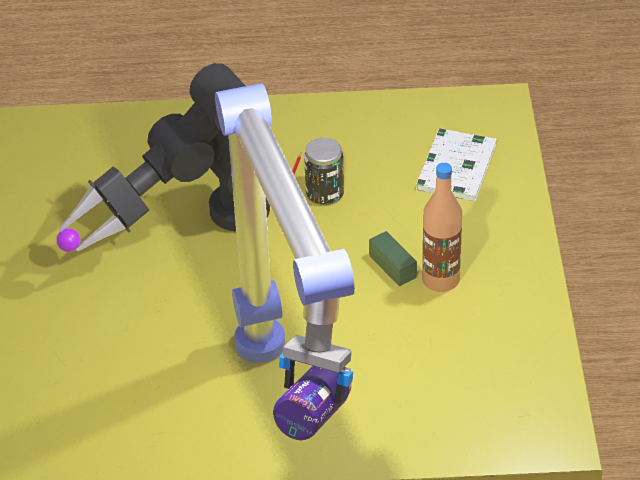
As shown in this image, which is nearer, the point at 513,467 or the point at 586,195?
the point at 513,467

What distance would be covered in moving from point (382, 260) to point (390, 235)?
2.23 inches

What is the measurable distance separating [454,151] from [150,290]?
0.739 metres

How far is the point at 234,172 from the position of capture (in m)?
3.018

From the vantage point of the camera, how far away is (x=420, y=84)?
514.8 cm

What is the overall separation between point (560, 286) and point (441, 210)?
0.323 metres

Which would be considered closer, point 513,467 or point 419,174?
point 513,467

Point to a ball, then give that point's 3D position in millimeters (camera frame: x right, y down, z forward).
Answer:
(68, 240), at (-494, 1, 3404)

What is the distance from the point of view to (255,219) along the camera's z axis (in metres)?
3.092

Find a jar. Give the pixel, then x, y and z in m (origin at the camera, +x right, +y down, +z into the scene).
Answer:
(324, 171), at (0.009, -0.142, 3.581)

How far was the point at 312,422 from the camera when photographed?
2750 mm

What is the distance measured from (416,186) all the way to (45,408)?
93.0 centimetres

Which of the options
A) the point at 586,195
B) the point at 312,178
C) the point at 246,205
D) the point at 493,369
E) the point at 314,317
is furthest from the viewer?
the point at 586,195

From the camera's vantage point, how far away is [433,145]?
12.317 feet

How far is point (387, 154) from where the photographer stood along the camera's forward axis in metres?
3.762

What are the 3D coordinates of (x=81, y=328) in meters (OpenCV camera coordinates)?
(-0.471, 0.175, 3.423)

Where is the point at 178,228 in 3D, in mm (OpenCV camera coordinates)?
(-295, -24, 3617)

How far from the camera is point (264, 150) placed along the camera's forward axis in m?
2.848

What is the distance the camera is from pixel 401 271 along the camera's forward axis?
345.2 centimetres
